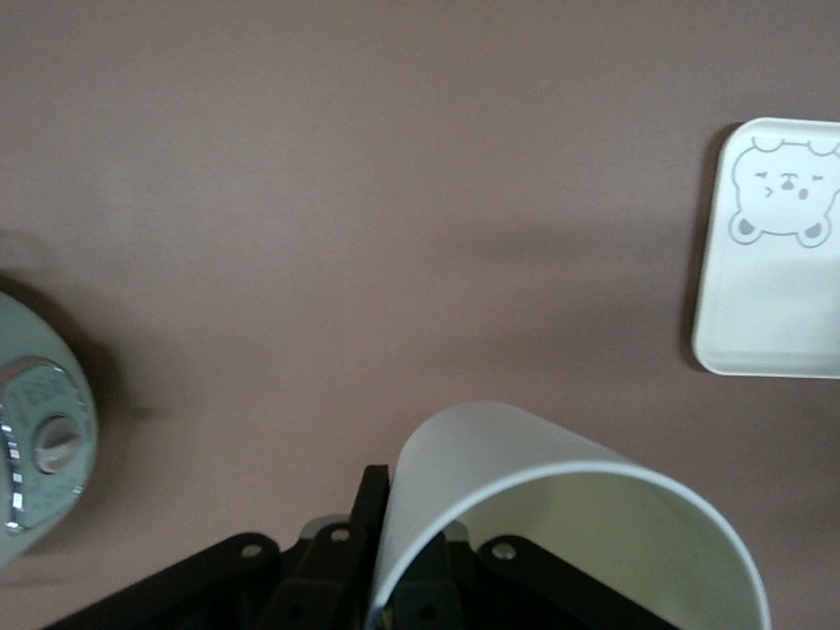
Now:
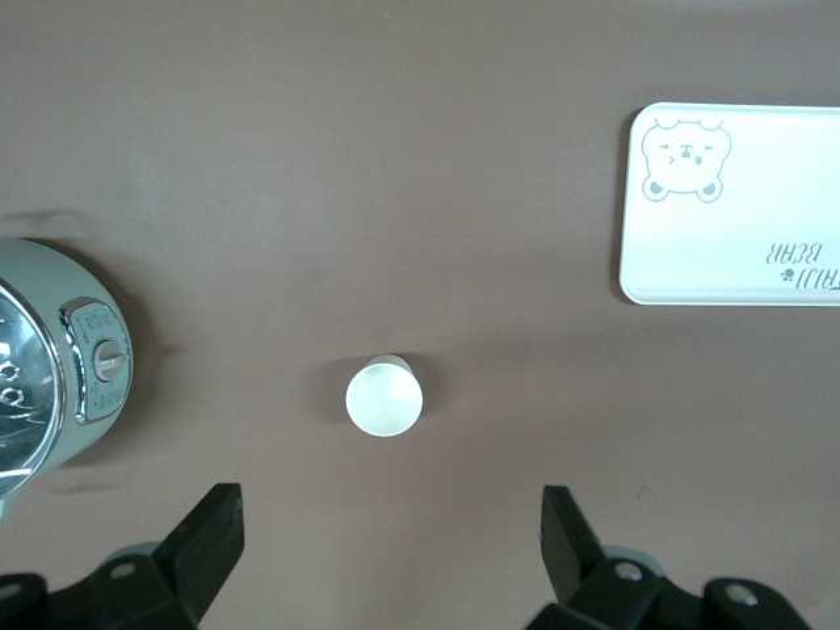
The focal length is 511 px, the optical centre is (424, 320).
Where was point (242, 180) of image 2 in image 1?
[244, 199]
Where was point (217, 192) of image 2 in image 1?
[211, 213]
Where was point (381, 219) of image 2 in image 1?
[424, 255]
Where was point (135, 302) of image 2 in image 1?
[101, 353]
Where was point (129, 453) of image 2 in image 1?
[91, 540]
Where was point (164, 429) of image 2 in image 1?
[137, 512]
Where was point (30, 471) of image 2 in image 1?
out of view
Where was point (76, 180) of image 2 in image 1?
[23, 192]
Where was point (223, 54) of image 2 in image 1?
[223, 30]
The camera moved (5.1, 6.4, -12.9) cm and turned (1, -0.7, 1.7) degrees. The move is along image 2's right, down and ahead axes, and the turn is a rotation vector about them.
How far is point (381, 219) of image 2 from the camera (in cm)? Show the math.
In image 1: (424, 255)
Lens distortion: small
With the camera's turn undone = (424, 255) rotated by (-1, 0.7, -1.7) degrees = (428, 264)
Shift in x = 428 − 381 = 47 px
Pixels from centre = 428 − 424 = 4 px
Depth = (focal length × move right − pixels from centre × move ahead) / shift = (511 × 5.1 − 4 × (-12.9)) / 47 = (2606.1 − (-51.6)) / 47 = 2657.7 / 47 = 56.5 cm
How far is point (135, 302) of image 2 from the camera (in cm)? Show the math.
In image 1: (101, 353)
Lens distortion: small
With the camera's turn undone = (101, 353) rotated by (-1, 0.7, -1.7) degrees = (110, 371)
Shift in y = 371 − 302 = 69 px
Pixels from centre = 371 − 320 = 51 px
Depth = (focal length × move down − pixels from centre × move ahead) / shift = (511 × 6.4 − 51 × (-12.9)) / 69 = (3270.4 − (-657.9)) / 69 = 3928.3 / 69 = 56.9 cm
